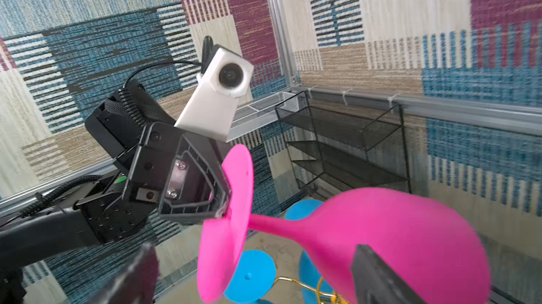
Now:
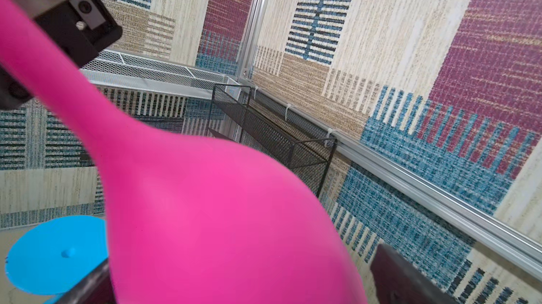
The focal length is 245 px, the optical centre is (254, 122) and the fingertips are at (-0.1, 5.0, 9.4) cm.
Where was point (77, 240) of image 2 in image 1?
[248, 267]
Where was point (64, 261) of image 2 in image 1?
[248, 281]
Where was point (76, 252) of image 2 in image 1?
[252, 274]
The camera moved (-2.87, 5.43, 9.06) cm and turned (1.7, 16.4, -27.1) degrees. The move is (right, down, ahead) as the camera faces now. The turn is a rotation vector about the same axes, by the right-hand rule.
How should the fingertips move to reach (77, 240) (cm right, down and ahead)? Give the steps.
In image 1: (248, 267)
Lens distortion: small, but non-square pixels can throw off triangulation
Depth by eye ≈ 21.4 cm
Right of the camera ≈ -15.5 cm
Down from the camera ≈ 9.7 cm
Offset = (right, down, depth) − fingertips = (-15.5, 9.7, 21.4) − (-0.1, 5.0, 9.4) = (-15.4, 4.7, 12.0) cm
Would closing now pinch that exact spot? no
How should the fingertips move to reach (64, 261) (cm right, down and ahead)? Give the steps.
In image 1: (248, 281)
Lens distortion: small, but non-square pixels can throw off triangulation
Depth by eye ≈ 19.5 cm
Right of the camera ≈ -15.2 cm
Down from the camera ≈ 10.4 cm
Offset = (right, down, depth) − fingertips = (-15.2, 10.4, 19.5) − (-0.1, 5.0, 9.4) = (-15.1, 5.4, 10.1) cm
Would closing now pinch that exact spot? no
